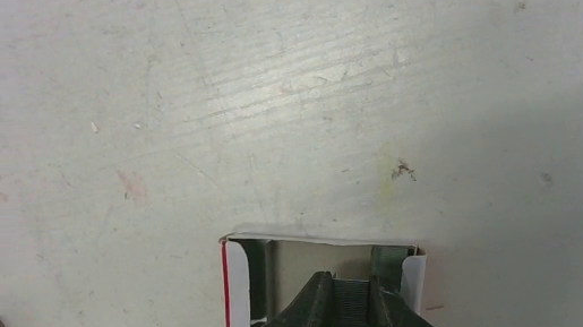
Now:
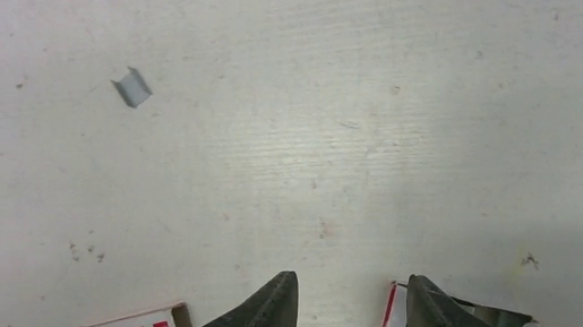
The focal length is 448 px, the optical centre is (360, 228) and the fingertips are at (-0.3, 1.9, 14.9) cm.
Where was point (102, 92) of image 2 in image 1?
out of view
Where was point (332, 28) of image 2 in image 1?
out of view
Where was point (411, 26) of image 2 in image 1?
out of view
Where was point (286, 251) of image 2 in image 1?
[91, 225]
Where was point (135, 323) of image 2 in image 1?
out of view
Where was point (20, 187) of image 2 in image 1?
out of view
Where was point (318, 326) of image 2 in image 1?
[158, 312]
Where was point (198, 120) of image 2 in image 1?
out of view
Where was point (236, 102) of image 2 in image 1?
out of view
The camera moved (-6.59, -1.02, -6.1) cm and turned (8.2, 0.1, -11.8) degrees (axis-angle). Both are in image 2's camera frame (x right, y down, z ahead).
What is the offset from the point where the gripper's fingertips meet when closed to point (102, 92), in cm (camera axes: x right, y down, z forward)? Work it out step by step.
Same point in image 1: out of view, so can't triangulate
Depth by eye ≈ 24.1 cm
Right of the camera ≈ -14.1 cm
Down from the camera ≈ -7.4 cm
From the fingertips = (right, down, depth) - fingertips = (-14.1, -7.4, 24.1) - (-0.3, 1.9, 14.9) = (-13.8, -9.3, 9.2) cm
Would the fingertips close on that exact spot? no
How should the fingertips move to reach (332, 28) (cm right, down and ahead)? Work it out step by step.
Same point in image 1: out of view, so can't triangulate
Depth by eye ≈ 22.1 cm
Right of the camera = (x - centre x) * depth / focal length = (332 - 360) * 22.1 / 448 = -1.4 cm
Down from the camera = (y - centre y) * depth / focal length = (28 - 228) * 22.1 / 448 = -9.9 cm
From the fingertips = (right, down, depth) - fingertips = (-1.4, -9.9, 22.1) - (-0.3, 1.9, 14.9) = (-1.1, -11.8, 7.2) cm
Would the fingertips close on that exact spot? no
